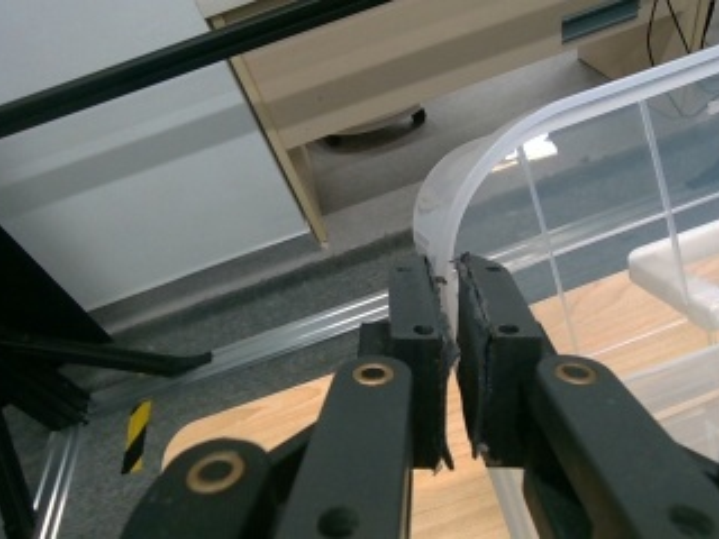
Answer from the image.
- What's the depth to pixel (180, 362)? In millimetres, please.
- 1249 millimetres
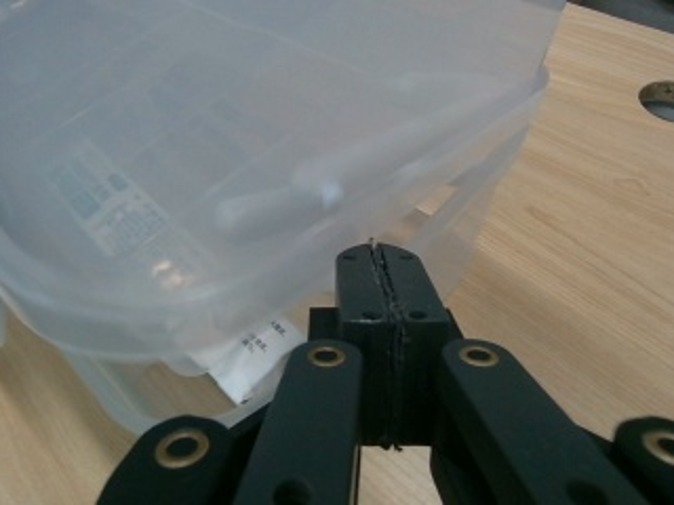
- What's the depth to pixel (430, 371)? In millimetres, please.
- 82 millimetres
